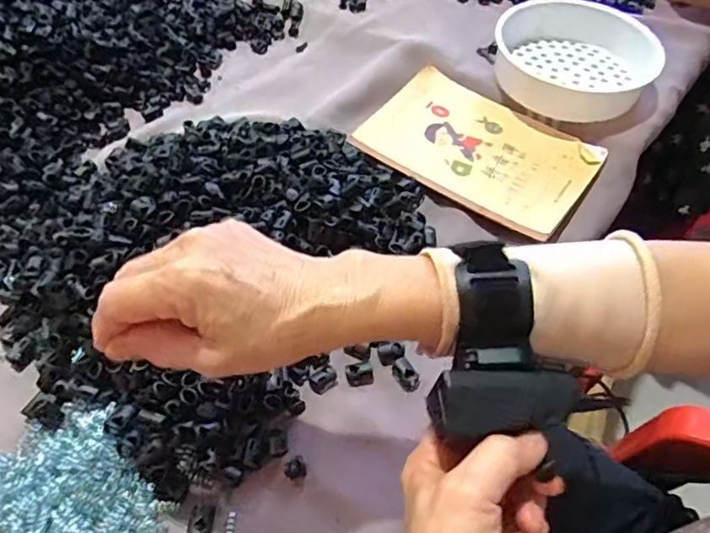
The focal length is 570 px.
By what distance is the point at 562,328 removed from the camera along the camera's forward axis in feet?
0.915

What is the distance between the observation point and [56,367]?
0.391m

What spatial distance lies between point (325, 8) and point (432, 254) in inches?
19.35

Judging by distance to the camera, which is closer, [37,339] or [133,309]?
[133,309]

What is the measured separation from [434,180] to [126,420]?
0.325 meters

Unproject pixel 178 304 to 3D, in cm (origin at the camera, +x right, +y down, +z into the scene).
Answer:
(-7.8, 1.7, 25.0)

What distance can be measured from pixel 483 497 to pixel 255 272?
0.466ft

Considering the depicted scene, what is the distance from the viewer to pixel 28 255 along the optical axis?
0.436 metres

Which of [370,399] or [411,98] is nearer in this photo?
[370,399]

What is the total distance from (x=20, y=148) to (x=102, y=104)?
0.096 meters

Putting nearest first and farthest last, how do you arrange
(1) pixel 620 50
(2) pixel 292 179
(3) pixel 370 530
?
(3) pixel 370 530 → (2) pixel 292 179 → (1) pixel 620 50

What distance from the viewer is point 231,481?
14.30 inches

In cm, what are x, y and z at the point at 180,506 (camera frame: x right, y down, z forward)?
(-10.9, 15.0, 35.5)

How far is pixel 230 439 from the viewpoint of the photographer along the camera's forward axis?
37.2cm

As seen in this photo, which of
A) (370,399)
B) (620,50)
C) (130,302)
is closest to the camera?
(130,302)

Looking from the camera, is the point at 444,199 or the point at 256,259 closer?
the point at 256,259

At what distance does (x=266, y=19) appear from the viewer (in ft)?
2.218

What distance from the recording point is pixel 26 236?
0.456 m

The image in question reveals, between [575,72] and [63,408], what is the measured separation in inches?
23.05

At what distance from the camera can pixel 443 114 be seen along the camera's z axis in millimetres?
580

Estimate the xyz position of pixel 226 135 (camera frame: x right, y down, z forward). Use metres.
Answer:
(-0.116, -0.118, 0.511)

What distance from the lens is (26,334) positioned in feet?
1.372

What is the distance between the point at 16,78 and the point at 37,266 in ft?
0.763
